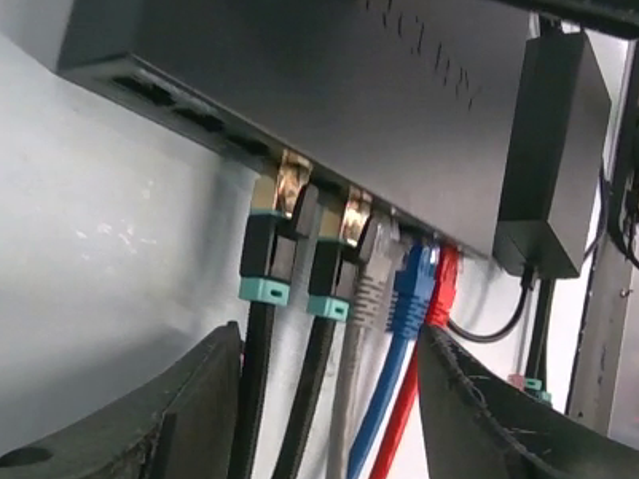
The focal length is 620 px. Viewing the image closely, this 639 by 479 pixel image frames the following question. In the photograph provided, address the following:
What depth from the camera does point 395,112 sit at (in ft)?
0.563

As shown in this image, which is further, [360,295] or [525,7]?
[360,295]

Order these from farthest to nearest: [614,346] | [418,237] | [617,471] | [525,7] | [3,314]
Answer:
[614,346] → [418,237] → [525,7] → [3,314] → [617,471]

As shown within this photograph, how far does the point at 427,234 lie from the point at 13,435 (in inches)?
5.20

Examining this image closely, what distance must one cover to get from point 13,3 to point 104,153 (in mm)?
32

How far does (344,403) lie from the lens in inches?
7.20

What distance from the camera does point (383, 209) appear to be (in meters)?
0.178

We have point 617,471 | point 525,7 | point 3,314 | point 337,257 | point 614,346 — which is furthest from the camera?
point 614,346

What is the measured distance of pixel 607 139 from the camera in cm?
49.1

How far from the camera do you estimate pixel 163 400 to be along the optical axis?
9.8cm

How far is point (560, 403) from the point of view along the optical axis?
15.95 inches

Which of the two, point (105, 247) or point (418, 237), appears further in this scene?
point (418, 237)

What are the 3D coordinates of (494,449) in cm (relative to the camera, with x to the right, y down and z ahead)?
(2.3, 2.7, 7.8)

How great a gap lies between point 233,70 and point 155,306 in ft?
0.187

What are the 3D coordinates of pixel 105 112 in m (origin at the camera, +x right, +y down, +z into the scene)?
(-0.046, -0.027, 0.135)

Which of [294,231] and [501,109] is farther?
[501,109]

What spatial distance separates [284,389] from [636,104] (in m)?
0.474

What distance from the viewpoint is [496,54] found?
0.720 feet

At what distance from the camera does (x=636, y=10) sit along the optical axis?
0.412 ft

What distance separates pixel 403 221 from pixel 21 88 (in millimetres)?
111

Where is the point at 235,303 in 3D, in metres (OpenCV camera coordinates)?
(-0.022, 0.017, 0.166)

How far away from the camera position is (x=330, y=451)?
181mm
